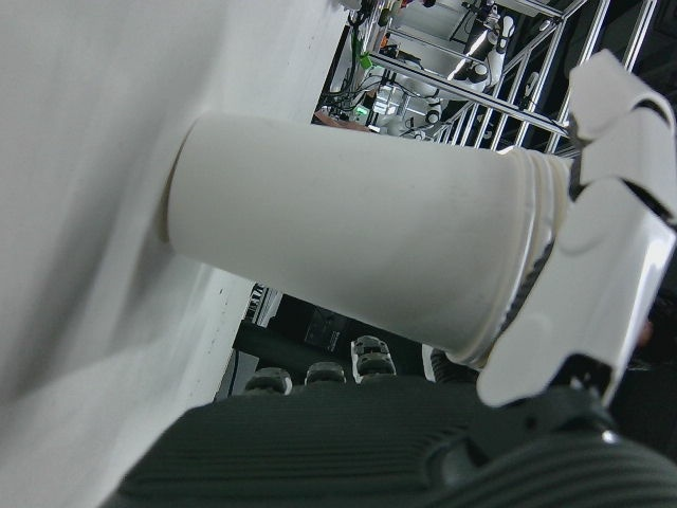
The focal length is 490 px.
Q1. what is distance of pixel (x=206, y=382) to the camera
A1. Around 15.3 inches.

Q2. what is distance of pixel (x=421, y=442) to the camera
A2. Around 3.0 inches.

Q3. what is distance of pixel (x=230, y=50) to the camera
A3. Around 6.7 inches.

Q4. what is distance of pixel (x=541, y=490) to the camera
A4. Around 2.4 inches.

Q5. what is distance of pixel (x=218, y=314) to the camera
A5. Around 13.2 inches.

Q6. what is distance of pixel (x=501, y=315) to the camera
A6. Around 5.0 inches.

